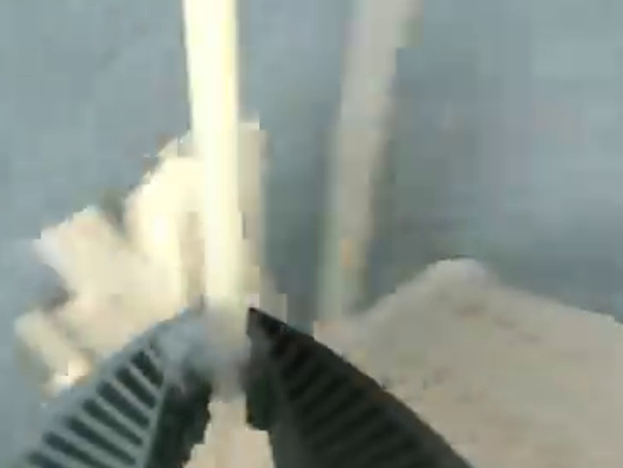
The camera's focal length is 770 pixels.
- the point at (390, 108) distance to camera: 0.25 metres
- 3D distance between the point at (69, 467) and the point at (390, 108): 0.18 metres
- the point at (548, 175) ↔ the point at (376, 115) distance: 0.08 metres
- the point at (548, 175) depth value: 0.29 metres
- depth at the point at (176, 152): 0.22 metres
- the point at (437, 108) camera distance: 0.26 metres
